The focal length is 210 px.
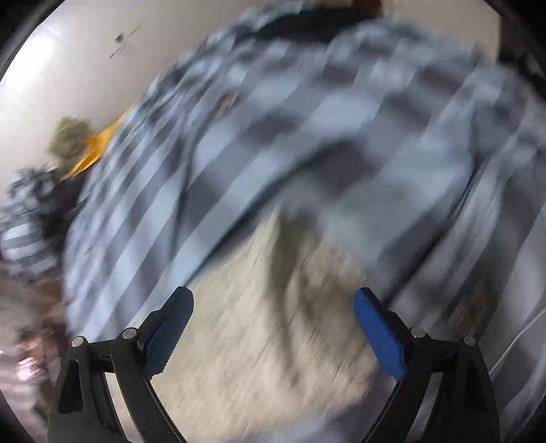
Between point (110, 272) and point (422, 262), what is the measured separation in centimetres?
60.0

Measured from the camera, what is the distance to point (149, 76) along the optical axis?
1205 millimetres

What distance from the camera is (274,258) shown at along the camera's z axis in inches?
8.60

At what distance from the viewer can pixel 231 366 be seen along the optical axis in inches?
8.23

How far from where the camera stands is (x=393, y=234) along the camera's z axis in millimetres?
191

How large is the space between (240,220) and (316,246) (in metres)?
0.108

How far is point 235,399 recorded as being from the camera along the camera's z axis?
0.193m

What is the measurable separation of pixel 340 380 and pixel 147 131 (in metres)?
0.758

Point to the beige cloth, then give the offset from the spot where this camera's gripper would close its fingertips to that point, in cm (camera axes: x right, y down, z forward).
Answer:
[273, 340], offset (-0.2, 7.4, 6.5)

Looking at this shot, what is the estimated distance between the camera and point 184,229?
0.306 metres

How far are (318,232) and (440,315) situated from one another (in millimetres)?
163

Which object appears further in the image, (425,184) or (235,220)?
(235,220)

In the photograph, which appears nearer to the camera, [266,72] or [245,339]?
[245,339]

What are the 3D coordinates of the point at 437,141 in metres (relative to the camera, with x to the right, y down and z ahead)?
(0.213, -0.118, 0.191)

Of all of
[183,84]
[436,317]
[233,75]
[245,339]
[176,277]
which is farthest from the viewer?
[183,84]

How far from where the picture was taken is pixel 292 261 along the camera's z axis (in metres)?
0.221

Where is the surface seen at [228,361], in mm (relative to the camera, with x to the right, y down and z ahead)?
(-54, 154, 213)

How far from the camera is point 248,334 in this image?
21.0 cm
